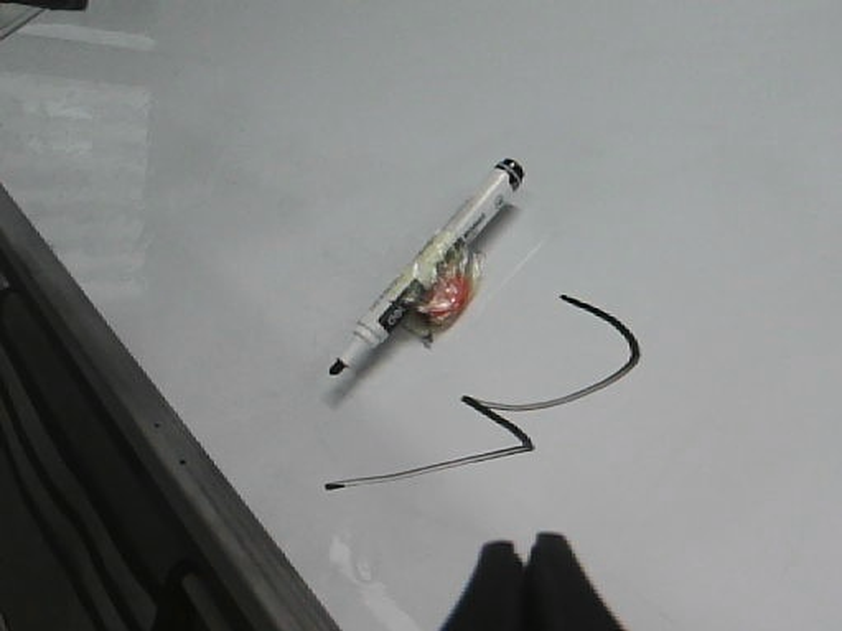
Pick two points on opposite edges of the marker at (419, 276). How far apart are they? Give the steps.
Real size ≈ 13.7 cm
Edge pixels: (334, 374), (518, 165)
Apparent size = sqrt((518 - 334)^2 + (374 - 165)^2) = 278 px
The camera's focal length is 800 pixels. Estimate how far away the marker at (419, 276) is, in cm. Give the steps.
Depth = focal length * real size / apparent size = 800 * 13.7 / 278 = 39.4 cm
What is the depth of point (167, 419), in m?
0.408
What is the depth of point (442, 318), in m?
0.388
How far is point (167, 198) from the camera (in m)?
0.524
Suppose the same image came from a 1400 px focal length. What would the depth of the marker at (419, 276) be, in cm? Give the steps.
Depth = focal length * real size / apparent size = 1400 * 13.7 / 278 = 69.0 cm
